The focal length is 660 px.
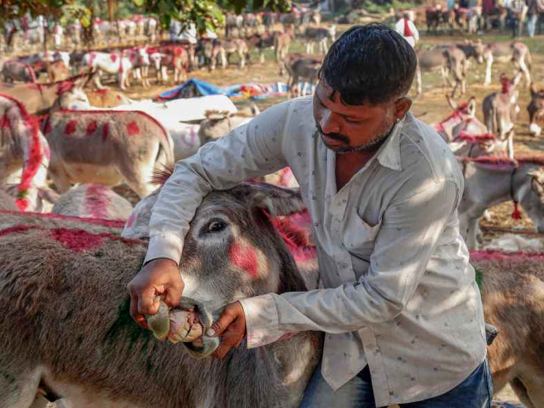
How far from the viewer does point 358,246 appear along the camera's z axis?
2029mm

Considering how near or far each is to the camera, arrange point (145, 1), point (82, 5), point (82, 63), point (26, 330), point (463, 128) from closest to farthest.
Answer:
1. point (26, 330)
2. point (145, 1)
3. point (82, 5)
4. point (463, 128)
5. point (82, 63)

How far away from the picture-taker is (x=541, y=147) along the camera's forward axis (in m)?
14.0

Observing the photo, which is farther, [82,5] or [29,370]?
[82,5]

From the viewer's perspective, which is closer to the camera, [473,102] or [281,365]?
[281,365]

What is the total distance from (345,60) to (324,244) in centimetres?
63

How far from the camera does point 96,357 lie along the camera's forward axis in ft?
9.08

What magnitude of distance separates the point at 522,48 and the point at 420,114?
8.90 m

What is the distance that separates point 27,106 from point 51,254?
452 inches

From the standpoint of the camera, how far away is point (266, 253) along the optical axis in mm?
2369

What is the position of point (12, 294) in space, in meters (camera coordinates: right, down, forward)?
(-1.03, 0.36, 2.60)

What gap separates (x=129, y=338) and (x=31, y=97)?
11822mm

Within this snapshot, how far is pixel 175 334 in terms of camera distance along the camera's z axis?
183cm

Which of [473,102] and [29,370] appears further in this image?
[473,102]

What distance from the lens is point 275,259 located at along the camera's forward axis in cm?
240

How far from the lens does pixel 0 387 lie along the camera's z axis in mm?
2546

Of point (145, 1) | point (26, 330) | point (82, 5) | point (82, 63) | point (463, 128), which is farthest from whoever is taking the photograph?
point (82, 63)

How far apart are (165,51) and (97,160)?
18.4m

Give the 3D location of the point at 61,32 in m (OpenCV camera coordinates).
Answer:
(-11.36, -9.24, 35.42)

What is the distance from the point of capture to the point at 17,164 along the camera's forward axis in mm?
8211

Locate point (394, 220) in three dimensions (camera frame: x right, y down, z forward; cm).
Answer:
(36, 5, 193)

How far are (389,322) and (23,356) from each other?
1.48m

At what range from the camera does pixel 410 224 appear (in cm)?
191
